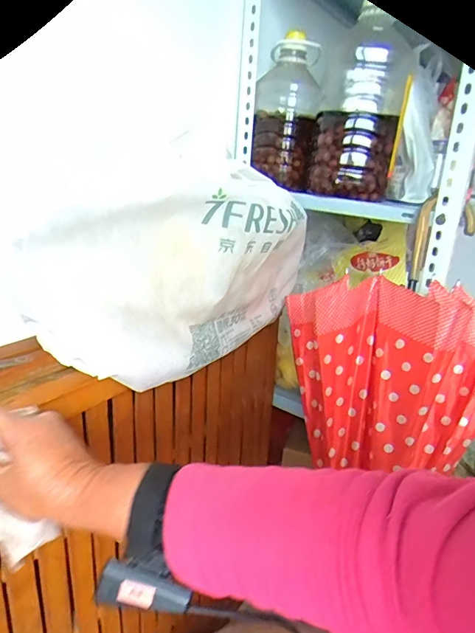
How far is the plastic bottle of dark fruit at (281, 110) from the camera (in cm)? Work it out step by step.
Edges: (299, 30), (279, 185)
Actual span ≈ 29.6 cm
Span in the image = sqrt((299 - 279)^2 + (185 - 30)^2) = 156 px
Focal length ≈ 440 px
Distance = focal length * actual span / span in the image = 440 * 29.6 / 156 = 83.5 cm
